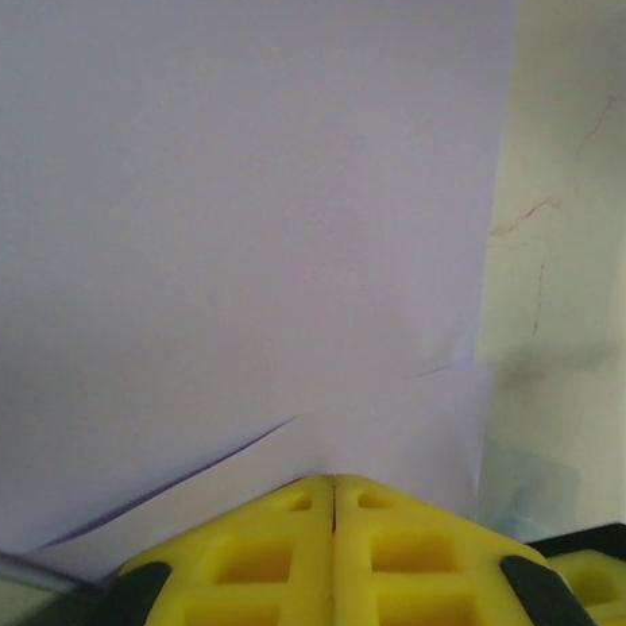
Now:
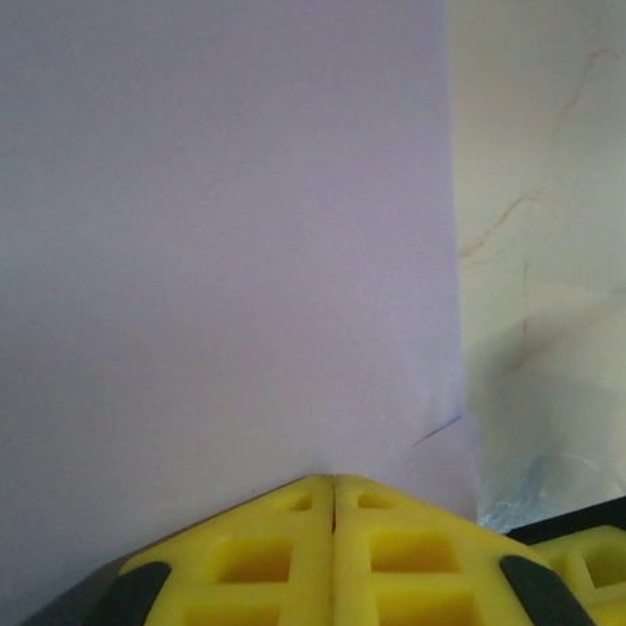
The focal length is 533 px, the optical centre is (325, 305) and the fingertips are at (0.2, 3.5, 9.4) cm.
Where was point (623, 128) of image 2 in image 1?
out of view
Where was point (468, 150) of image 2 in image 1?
[510, 140]
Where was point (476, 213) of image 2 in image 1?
[510, 199]
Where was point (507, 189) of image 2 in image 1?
[536, 187]
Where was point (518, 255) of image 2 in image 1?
[538, 253]
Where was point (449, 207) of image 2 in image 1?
[491, 182]
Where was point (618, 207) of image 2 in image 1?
[618, 243]
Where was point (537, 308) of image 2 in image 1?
[547, 311]
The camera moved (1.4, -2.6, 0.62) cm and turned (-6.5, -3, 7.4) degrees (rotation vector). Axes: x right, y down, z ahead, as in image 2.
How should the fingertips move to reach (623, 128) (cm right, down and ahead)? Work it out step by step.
Same point in image 1: out of view, so can't triangulate
Estimated depth ≈ 17.1 cm
Right of the camera = (x - centre x) × depth / focal length = (623 - 325) × 17.1 / 533 = 9.6 cm
Down from the camera = (y - centre y) × depth / focal length = (128 - 305) × 17.1 / 533 = -5.7 cm
From the fingertips = (right, down, depth) - fingertips = (9.6, -5.7, 17.1) - (0.2, 3.5, 9.4) = (9.4, -9.2, 7.7) cm
Between the fingers? no
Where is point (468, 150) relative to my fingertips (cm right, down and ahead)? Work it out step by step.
Same point in image 1: (510, 140)
Lens distortion: small
With the camera's turn undone = (510, 140) rotated by (6.5, 3, -7.4) degrees = (523, 41)
Parallax in y = 41 - 150 = -109 px
Pixels from centre = 41 - 305 = -264 px
Depth = (focal length × move down - pixels from centre × move ahead) / parallax = (533 × (-2.6) - (-264) × 0.62) / (-109) = (-1385.8 - (-163.68)) / (-109) = -1222.12 / (-109) = 11.2 cm
Right of the camera = (x - centre x) × depth / focal length = (468 - 325) × 11.2 / 533 = 3.0 cm
Down from the camera = (y - centre y) × depth / focal length = (150 - 305) × 11.2 / 533 = -3.3 cm
From the fingertips = (right, down, depth) - fingertips = (3.0, -3.3, 11.2) - (0.2, 3.5, 9.4) = (2.8, -6.8, 1.8) cm
Between the fingers? no
